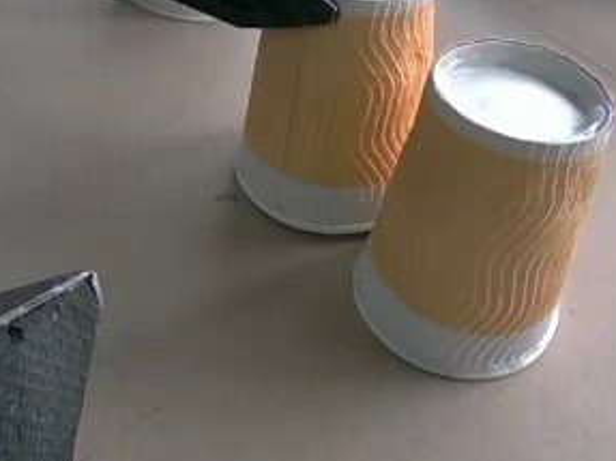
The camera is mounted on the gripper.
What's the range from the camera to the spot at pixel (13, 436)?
Around 0.077 m.
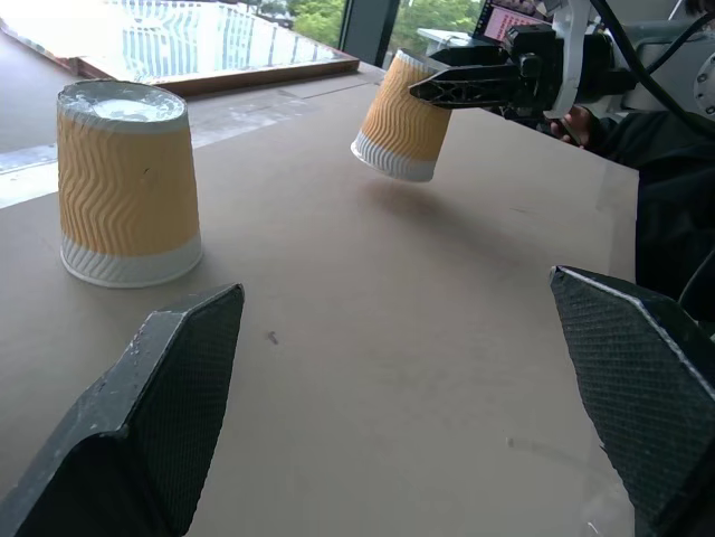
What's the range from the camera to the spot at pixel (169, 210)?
Around 0.214 m.
